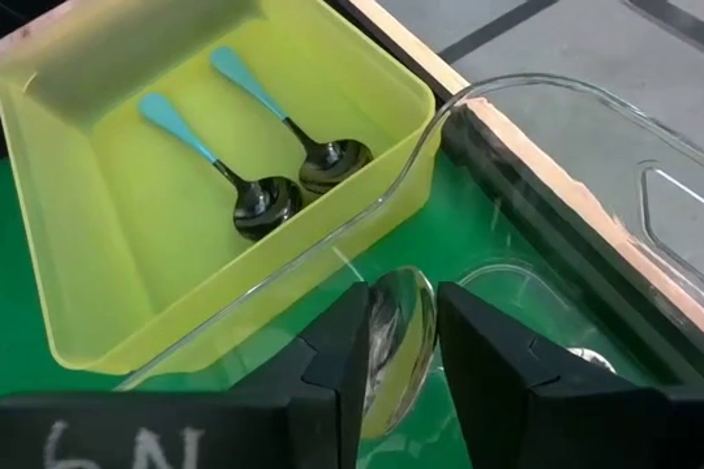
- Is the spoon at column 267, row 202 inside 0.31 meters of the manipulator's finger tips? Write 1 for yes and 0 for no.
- 1
